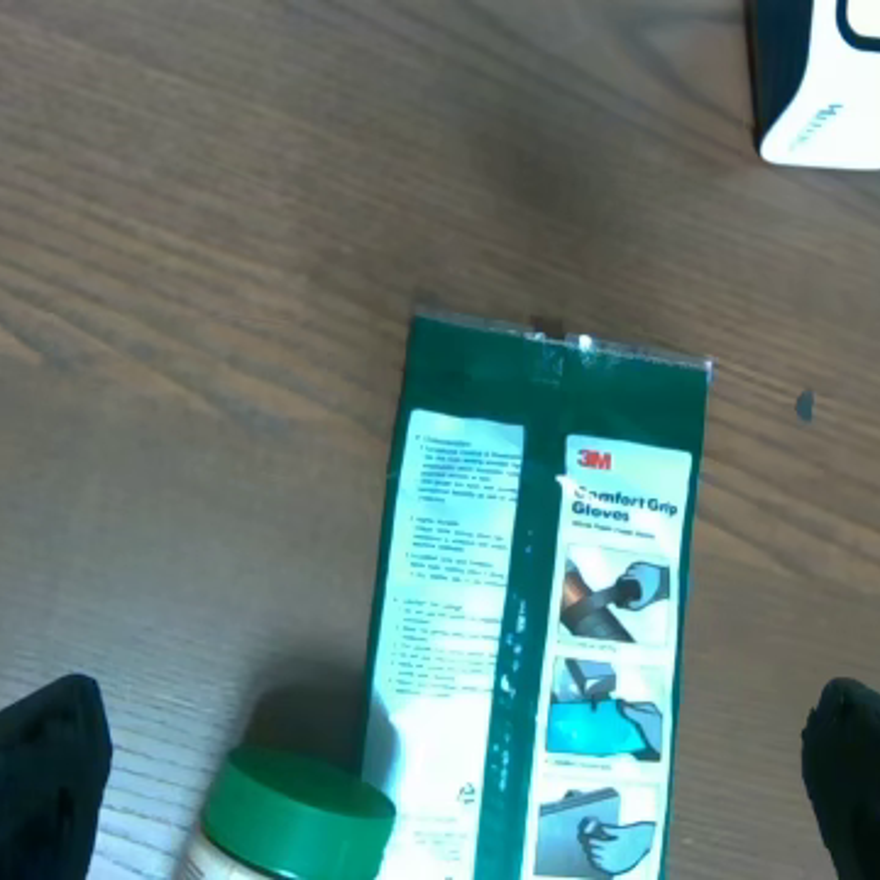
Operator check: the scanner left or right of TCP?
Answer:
right
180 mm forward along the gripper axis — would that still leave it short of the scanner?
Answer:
yes
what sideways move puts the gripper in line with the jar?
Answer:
left 50 mm
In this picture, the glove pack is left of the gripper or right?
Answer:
right
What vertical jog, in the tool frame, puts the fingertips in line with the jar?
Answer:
down 149 mm
